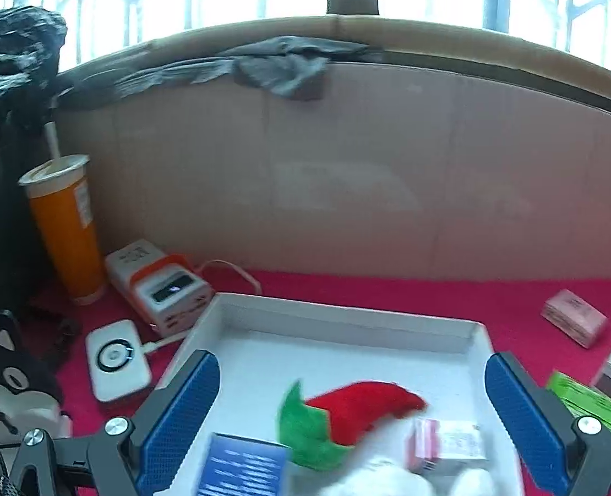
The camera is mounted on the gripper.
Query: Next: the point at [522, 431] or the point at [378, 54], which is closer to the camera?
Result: point at [522, 431]
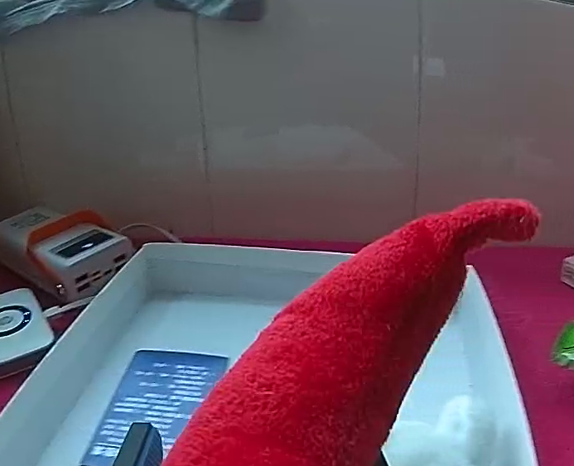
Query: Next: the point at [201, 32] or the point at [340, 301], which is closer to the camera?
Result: point at [340, 301]
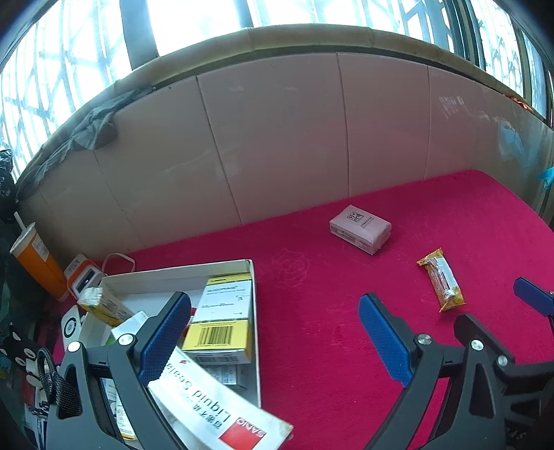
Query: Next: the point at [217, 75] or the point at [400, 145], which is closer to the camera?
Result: point at [217, 75]
